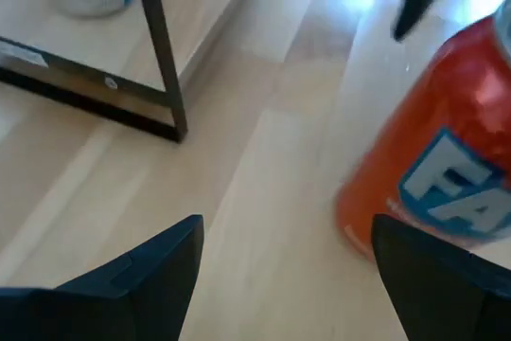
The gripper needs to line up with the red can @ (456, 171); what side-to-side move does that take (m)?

right by 0.050 m

